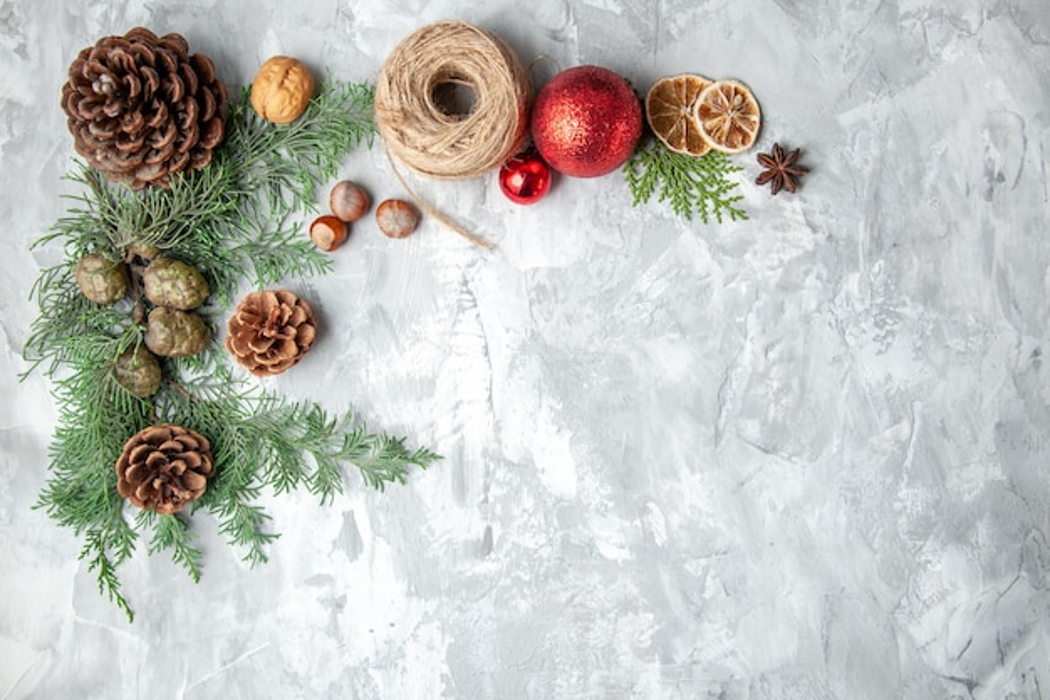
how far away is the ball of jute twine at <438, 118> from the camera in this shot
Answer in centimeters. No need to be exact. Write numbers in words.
seventy-six centimetres

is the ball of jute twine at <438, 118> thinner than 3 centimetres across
no

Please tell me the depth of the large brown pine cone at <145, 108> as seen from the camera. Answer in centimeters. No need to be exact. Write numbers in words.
seventy-seven centimetres

